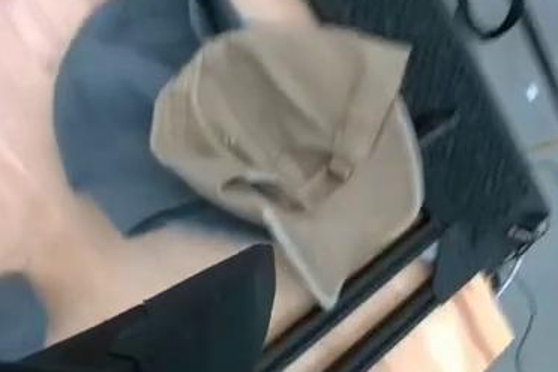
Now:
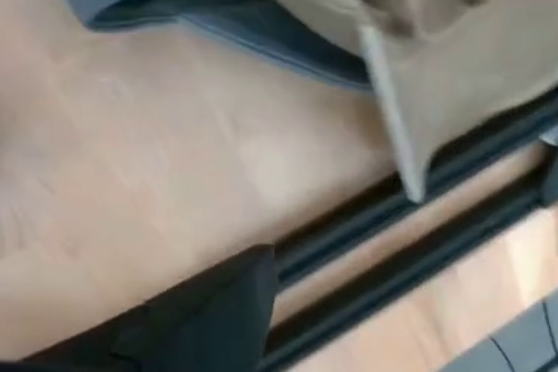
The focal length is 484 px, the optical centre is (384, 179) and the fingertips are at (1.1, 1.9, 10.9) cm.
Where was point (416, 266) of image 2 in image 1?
[351, 362]
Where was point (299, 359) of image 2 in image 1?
out of view
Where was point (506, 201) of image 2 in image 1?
[410, 304]
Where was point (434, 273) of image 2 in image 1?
[367, 366]
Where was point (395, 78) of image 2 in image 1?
[293, 238]
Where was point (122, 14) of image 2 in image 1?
[140, 227]
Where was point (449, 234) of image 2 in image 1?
[372, 335]
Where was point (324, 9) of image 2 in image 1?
[241, 208]
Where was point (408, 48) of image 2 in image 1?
[304, 216]
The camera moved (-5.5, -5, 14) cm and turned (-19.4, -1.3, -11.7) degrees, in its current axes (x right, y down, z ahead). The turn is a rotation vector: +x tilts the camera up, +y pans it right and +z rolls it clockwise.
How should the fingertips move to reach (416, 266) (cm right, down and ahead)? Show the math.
Match in image 1: (351, 362)
Lens distortion: small
With the camera's turn undone = (351, 362) rotated by (19.4, 1.3, 11.7) degrees = (346, 182)
Parallax in y = 182 - 266 = -84 px
Pixels from centre = 182 - 179 = 3 px
Depth = (focal length · move down - pixels from centre · move ahead) / parallax = (484 · (-5) - 3 · 14) / (-84) = (-2420 - 42) / (-84) = -2462 / (-84) = 29.3 cm
Right of the camera = (x - centre x) · depth / focal length = (416 - 384) · 29.3 / 484 = 1.9 cm
Down from the camera = (y - centre y) · depth / focal length = (266 - 179) · 29.3 / 484 = 5.3 cm
From the fingertips = (right, down, depth) - fingertips = (1.9, 5.3, 29.3) - (1.1, 1.9, 10.9) = (0.8, 3.4, 18.4) cm
If I closed now, would that point be between the fingertips? no
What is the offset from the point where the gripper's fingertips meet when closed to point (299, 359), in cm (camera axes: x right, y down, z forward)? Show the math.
Match in image 1: out of view, so can't triangulate
Estimated depth ≈ 28.9 cm
Right of the camera = (x - centre x) · depth / focal length = (299 - 384) · 28.9 / 484 = -5.1 cm
Down from the camera = (y - centre y) · depth / focal length = (359 - 179) · 28.9 / 484 = 10.7 cm
From the fingertips = (right, down, depth) - fingertips = (-5.1, 10.7, 28.9) - (1.1, 1.9, 10.9) = (-6.2, 8.8, 18.0) cm
If I closed now, would that point be between the fingertips? no
